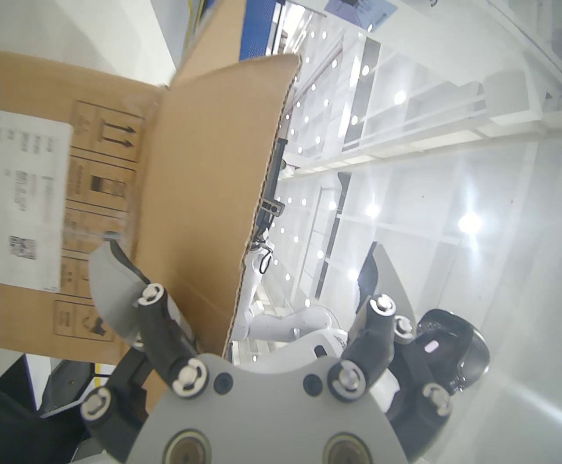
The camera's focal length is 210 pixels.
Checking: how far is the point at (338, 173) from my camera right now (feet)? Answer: ~18.3 ft.
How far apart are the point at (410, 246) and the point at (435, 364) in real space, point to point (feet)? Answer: ~15.1 ft.
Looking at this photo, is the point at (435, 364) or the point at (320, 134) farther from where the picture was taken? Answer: The point at (320, 134).
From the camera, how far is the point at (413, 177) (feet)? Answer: ~14.3 ft.
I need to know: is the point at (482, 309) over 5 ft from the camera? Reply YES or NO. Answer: YES.
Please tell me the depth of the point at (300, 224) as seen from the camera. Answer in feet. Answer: ~20.8 ft.
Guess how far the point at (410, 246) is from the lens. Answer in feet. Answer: ~14.1 ft.
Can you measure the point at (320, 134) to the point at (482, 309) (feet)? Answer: ~16.8 ft.
